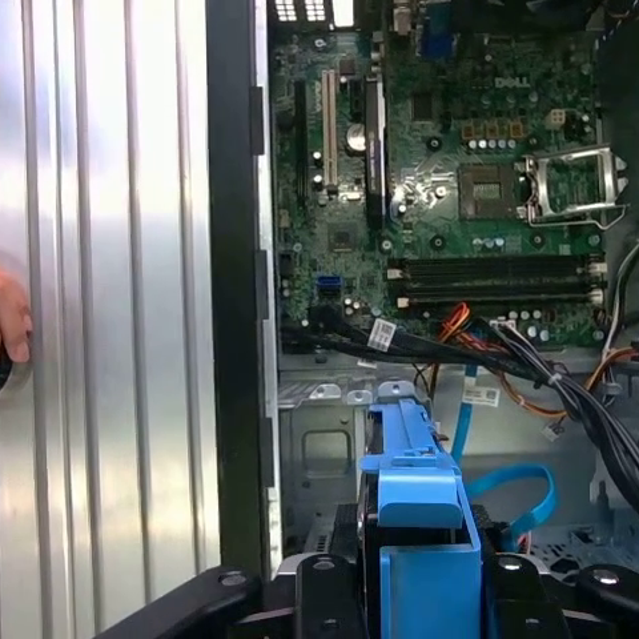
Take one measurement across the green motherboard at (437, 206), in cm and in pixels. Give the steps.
Real span ≈ 20.5 cm
Edges: (437, 56), (437, 324)
Span in pixels = 324 - 56 = 268 px
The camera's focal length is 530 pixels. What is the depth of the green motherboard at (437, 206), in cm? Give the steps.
Depth = focal length * real span / span in pixels = 530 * 20.5 / 268 = 40.5 cm
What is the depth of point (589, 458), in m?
0.413
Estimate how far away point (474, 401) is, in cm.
35.7
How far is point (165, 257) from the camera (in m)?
0.412
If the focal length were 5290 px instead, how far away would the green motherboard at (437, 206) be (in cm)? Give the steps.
Depth = focal length * real span / span in pixels = 5290 * 20.5 / 268 = 404.6 cm
